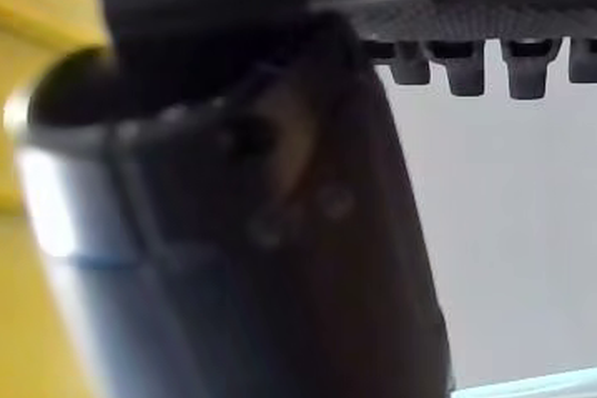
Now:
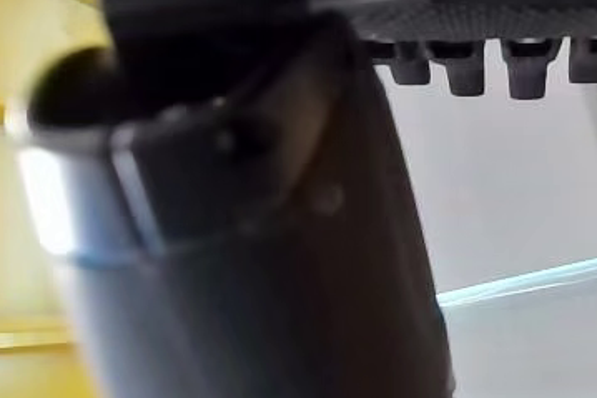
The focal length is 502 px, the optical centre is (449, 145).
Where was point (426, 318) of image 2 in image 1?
on the gripper
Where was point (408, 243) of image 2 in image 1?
on the gripper
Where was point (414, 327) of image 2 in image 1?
on the gripper
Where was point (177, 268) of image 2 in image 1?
on the gripper
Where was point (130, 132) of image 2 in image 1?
on the gripper
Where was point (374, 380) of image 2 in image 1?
on the gripper
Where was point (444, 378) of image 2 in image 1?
on the gripper
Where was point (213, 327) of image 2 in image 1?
on the gripper
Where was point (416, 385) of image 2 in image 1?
on the gripper
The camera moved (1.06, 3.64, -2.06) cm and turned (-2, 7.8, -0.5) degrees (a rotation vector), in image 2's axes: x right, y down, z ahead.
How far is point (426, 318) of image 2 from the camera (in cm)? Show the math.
Match in image 1: it moves with the camera, so can't triangulate
Estimated depth ≈ 8.9 cm
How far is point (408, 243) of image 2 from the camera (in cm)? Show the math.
Match in image 1: it moves with the camera, so can't triangulate
Estimated depth ≈ 8.5 cm
